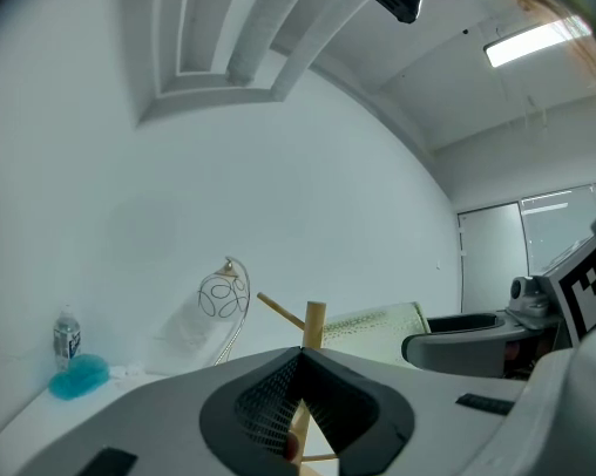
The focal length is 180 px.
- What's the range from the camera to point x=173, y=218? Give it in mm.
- 504 mm
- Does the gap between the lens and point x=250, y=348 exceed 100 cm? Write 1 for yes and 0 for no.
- 0
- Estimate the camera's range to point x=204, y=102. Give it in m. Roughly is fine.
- 0.61 m
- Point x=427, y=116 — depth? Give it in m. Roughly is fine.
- 1.90 m
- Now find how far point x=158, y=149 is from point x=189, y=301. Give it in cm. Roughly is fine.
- 53 cm
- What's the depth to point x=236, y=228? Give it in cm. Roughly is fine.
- 60 cm
